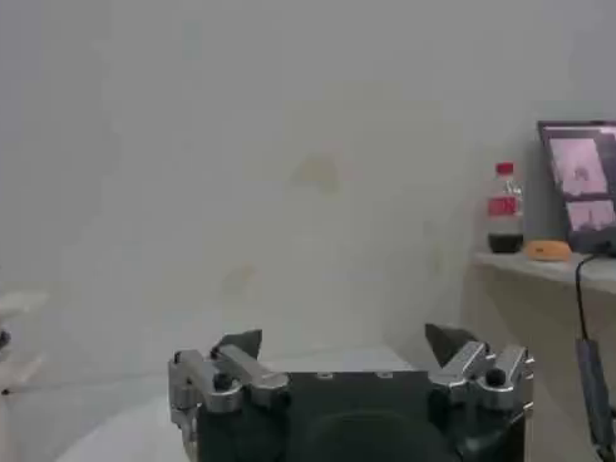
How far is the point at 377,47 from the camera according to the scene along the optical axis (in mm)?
745

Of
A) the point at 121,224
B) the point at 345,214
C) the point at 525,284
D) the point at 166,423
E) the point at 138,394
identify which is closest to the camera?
the point at 166,423

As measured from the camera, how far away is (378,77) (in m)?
0.75

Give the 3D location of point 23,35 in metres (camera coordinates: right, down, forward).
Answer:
(-0.420, -0.287, 0.619)

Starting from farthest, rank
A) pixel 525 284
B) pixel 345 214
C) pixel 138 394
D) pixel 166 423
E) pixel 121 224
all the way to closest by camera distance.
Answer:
pixel 525 284 → pixel 345 214 → pixel 121 224 → pixel 138 394 → pixel 166 423

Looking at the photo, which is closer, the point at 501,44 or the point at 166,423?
the point at 166,423

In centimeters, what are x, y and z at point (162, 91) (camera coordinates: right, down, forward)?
(-23.5, -22.5, 67.2)

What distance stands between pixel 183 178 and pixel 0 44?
31.4 centimetres

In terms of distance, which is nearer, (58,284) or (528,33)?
(58,284)

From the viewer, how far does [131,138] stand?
0.67m

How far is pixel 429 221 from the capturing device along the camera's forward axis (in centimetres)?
78.6

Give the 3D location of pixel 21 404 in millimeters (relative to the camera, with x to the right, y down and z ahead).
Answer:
(-415, 252, 602)

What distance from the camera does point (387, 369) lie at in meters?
0.67

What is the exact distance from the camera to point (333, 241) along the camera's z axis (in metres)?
0.75

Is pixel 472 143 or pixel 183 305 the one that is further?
pixel 472 143

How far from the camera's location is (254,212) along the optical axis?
2.356 ft

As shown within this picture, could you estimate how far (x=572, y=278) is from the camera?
1.774ft

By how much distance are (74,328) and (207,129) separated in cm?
38.8

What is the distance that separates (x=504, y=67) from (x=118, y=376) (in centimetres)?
91.6

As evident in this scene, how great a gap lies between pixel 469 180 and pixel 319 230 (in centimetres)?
32.2

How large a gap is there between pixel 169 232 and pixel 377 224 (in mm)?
367

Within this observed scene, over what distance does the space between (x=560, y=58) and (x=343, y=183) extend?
1.781 feet

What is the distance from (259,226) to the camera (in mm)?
721
